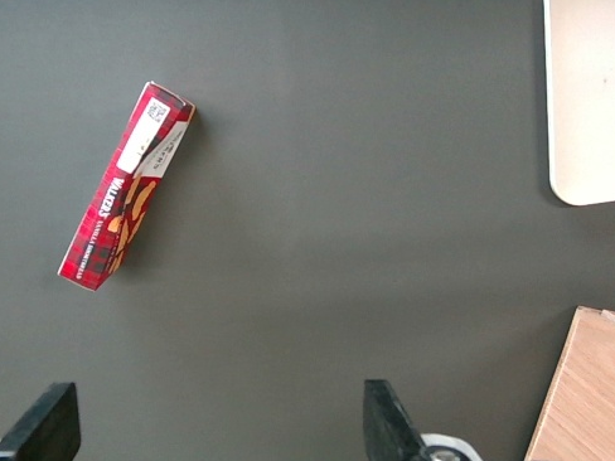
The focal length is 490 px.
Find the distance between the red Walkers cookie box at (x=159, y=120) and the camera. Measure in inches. 17.6 inches
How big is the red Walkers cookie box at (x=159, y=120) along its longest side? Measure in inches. 8.3 inches
